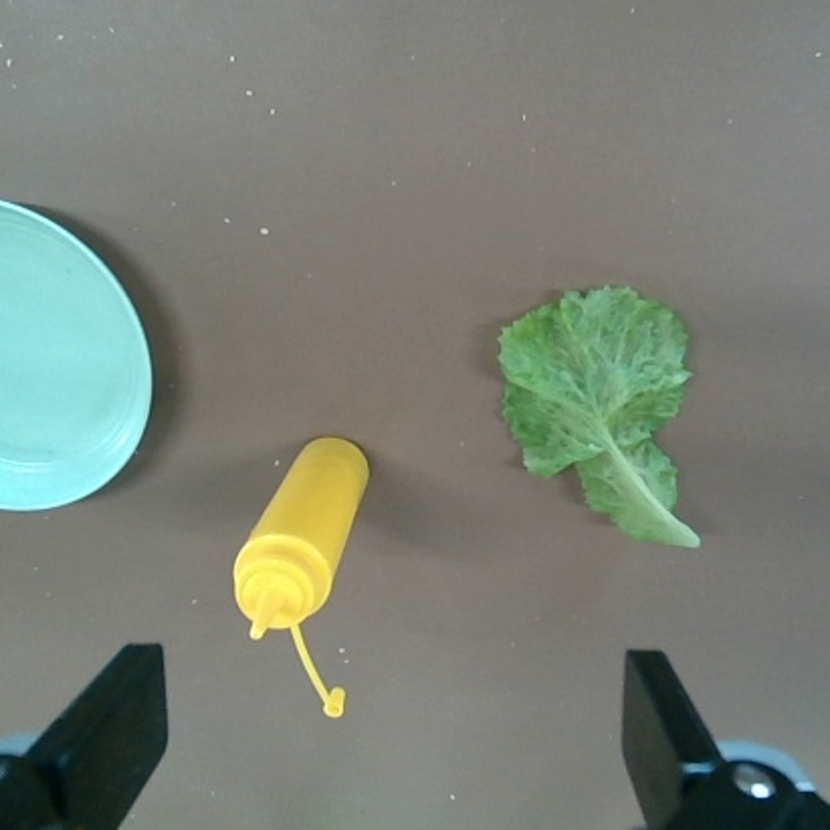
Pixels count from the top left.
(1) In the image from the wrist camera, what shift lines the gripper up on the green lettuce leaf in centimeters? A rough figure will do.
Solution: right 10 and up 3
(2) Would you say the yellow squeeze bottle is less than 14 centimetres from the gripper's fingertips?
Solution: No
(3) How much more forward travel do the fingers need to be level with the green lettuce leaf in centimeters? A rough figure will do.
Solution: 30
